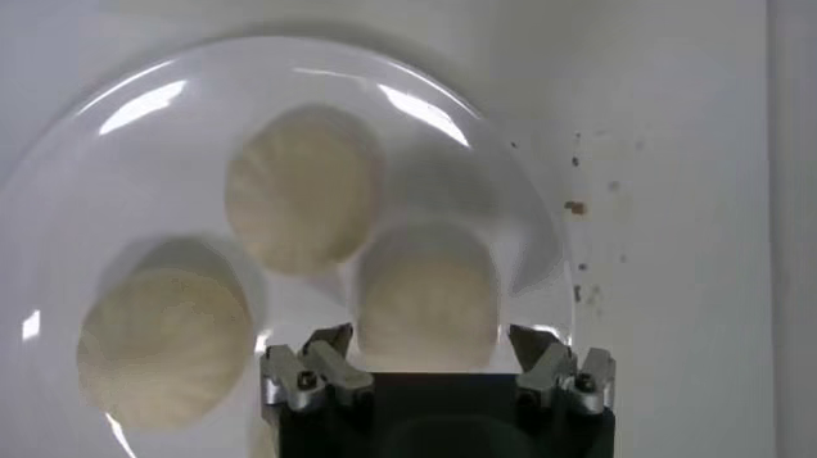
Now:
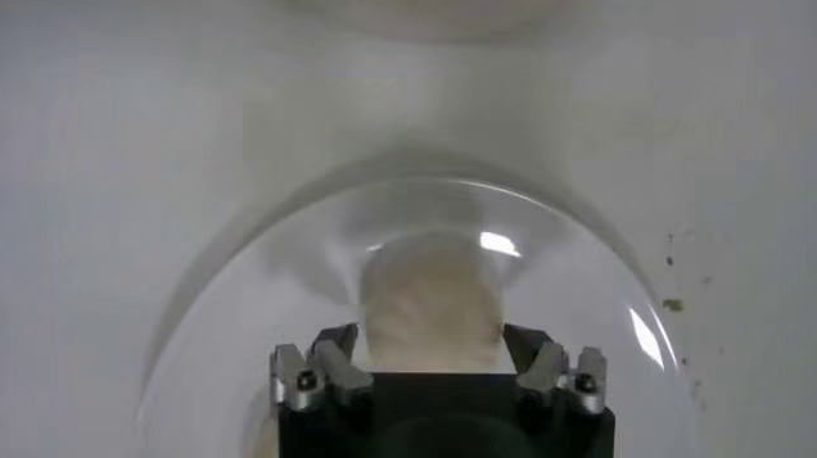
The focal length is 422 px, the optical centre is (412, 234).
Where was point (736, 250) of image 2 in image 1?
[649, 157]
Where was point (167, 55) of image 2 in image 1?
out of view
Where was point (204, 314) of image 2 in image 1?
[60, 178]
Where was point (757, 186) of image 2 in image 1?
[676, 91]
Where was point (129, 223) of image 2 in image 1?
out of view
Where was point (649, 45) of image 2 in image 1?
out of view
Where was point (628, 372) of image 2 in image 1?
[521, 273]
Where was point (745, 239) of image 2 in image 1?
[659, 145]
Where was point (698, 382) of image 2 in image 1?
[596, 290]
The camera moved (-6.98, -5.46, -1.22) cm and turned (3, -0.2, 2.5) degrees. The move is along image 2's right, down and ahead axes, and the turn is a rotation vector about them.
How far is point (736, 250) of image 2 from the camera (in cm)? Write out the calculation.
In image 1: (649, 157)
Lens distortion: small
With the camera's turn undone = (649, 157) rotated by (-3, 0.2, -2.5) degrees = (646, 169)
Disparity in x = 646 - 736 = -90 px
Pixels from centre = 646 - 412 = 234 px
Depth = (focal length · move right - pixels from centre · move ahead) / disparity = (422 · (-6.98) - 234 · (-1.22)) / (-90) = (-2945.56 - (-285.48)) / (-90) = -2660.08 / (-90) = 29.6 cm
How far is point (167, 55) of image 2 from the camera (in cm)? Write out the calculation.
In image 1: out of view, so can't triangulate
Depth by eye ≈ 24.3 cm
